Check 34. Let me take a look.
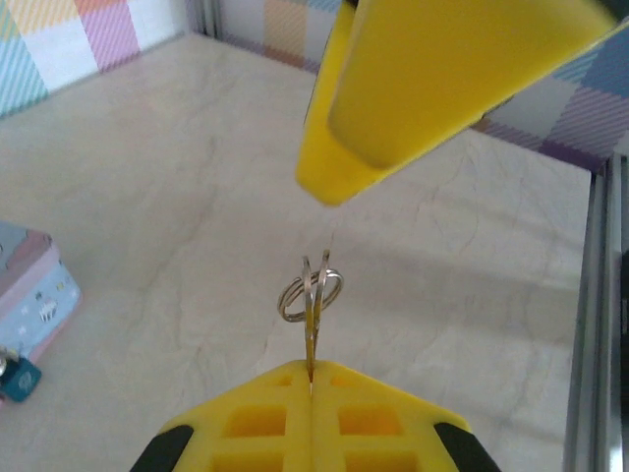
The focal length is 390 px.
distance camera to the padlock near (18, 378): 27.0 cm
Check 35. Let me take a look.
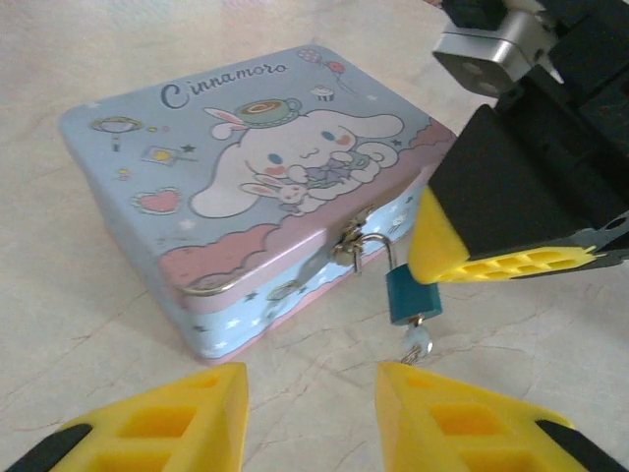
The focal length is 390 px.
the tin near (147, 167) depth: 16.9 cm
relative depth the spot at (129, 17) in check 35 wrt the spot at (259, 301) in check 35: 24.3 cm
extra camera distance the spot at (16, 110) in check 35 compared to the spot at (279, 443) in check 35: 11.8 cm
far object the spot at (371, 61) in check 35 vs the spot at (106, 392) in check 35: the spot at (371, 61) in check 35
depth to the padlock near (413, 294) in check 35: 16.8 cm
